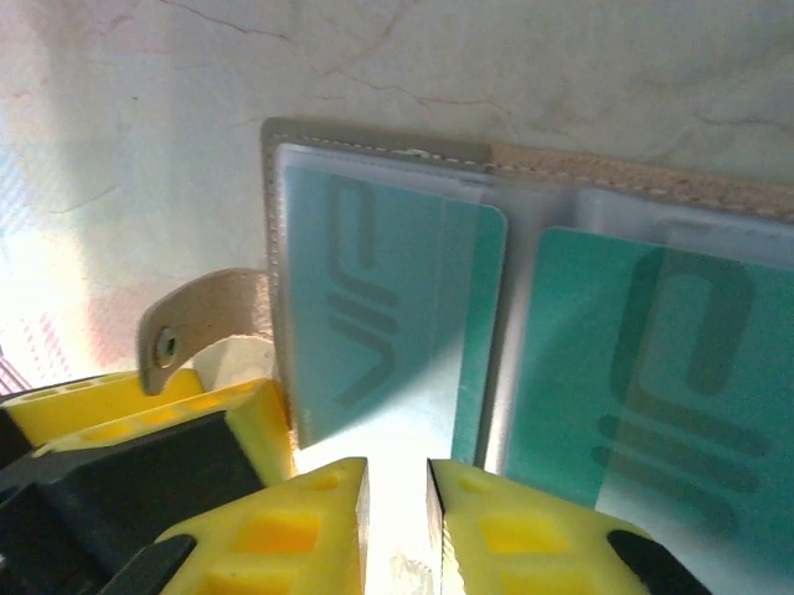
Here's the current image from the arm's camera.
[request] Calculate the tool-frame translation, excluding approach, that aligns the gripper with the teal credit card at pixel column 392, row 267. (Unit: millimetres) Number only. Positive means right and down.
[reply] (-1, -32)
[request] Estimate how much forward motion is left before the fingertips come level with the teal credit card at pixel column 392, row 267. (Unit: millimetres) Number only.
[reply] 30
